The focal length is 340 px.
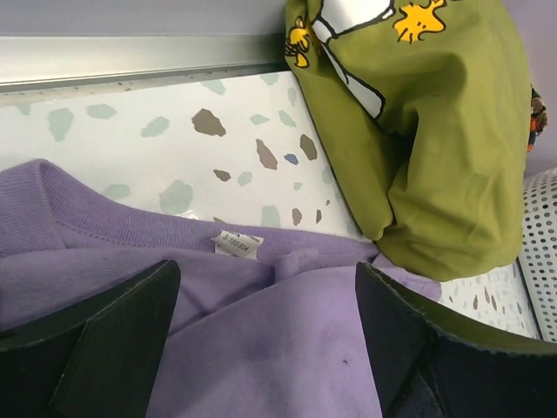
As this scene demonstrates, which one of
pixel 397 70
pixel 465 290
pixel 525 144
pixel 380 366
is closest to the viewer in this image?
pixel 380 366

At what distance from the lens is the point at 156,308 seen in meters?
0.12

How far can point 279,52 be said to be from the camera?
0.24 meters

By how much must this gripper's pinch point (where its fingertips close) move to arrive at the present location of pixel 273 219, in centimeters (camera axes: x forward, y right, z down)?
(5.2, 0.2, -2.0)

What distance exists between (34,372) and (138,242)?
81 millimetres

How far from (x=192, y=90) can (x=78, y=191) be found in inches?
3.23

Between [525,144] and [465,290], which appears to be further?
[465,290]

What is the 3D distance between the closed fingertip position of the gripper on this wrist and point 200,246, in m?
0.03

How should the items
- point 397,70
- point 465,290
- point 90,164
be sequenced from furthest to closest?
point 465,290, point 397,70, point 90,164

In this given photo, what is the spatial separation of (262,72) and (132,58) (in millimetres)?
90

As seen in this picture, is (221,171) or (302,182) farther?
(302,182)

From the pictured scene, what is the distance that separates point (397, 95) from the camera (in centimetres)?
21.9

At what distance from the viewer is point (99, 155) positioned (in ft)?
0.46

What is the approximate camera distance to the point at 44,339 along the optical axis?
0.07 m

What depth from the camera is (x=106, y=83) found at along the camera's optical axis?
15.0 cm

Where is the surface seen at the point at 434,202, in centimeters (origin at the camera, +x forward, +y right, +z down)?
(21.2, 9.4, -0.6)

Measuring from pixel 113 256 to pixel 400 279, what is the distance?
192mm

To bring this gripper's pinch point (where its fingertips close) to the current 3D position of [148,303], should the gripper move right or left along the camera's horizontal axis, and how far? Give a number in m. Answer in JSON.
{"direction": "left", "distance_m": 0.037}

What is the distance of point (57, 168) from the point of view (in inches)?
4.78

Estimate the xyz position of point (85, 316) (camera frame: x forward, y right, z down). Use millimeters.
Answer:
(83, -49, 26)

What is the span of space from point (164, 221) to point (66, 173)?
0.135 feet

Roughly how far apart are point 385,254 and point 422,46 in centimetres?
14.1

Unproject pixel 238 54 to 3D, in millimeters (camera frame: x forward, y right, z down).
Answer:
(211, -28, -98)

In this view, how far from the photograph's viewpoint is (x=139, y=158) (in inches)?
6.02

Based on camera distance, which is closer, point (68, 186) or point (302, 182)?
point (68, 186)

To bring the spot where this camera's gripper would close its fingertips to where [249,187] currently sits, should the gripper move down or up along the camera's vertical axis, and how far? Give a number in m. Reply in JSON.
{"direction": "up", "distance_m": 0.038}

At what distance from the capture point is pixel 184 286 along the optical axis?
14.8 cm
